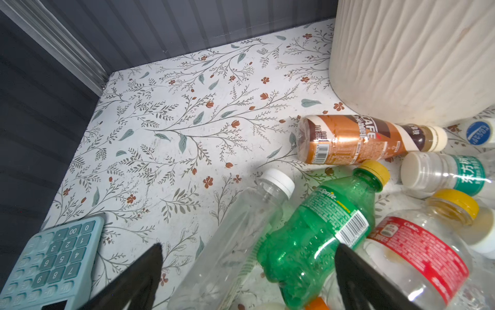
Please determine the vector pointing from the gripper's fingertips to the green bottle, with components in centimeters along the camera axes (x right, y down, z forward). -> (7.6, 0.2, 6.1)
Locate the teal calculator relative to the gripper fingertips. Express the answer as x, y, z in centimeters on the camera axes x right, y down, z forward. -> (-24.7, 9.6, 12.2)
